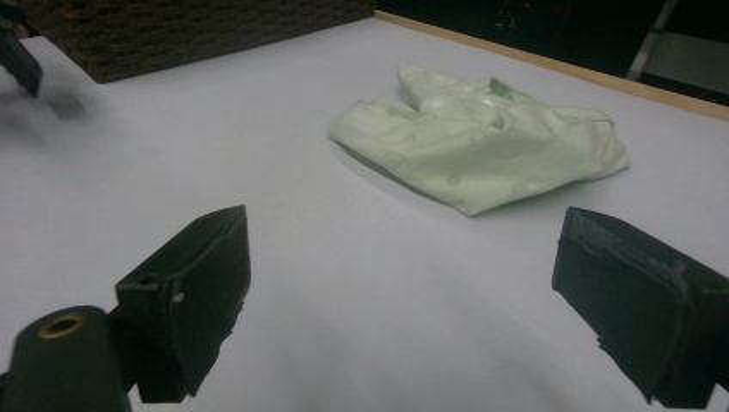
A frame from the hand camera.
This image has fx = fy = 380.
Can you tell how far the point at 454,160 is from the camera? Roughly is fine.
0.22 m
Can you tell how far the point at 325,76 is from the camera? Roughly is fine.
0.38 m
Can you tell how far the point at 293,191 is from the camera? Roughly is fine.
0.24 m
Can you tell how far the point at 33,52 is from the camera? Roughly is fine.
0.40 m
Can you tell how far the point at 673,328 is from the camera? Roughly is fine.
0.06 m
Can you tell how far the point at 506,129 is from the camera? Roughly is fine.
0.21 m
